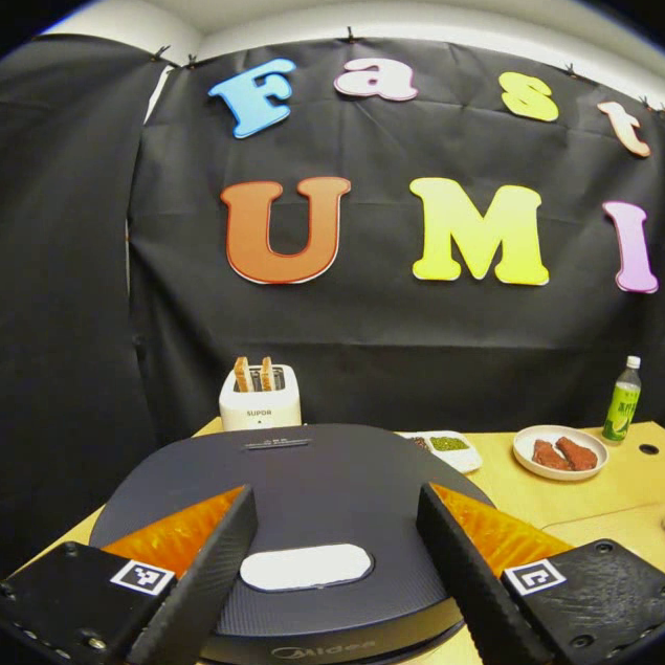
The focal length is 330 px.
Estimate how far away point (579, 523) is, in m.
0.337
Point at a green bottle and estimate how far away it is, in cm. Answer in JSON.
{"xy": [622, 399], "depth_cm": 50.9}
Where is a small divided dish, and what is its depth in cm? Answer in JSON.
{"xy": [449, 445], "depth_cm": 59.4}
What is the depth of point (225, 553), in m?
0.100
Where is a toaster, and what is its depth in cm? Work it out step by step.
Pixel: (259, 397)
Endpoints: (219, 400), (298, 393)
Apparent span = sqrt((298 - 219)^2 + (400 - 393)^2) = 79 px
Actual span ≈ 11.5 cm
Distance = focal length * actual span / apparent span = 330 * 11.5 / 79 = 48.0 cm
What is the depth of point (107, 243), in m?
0.648
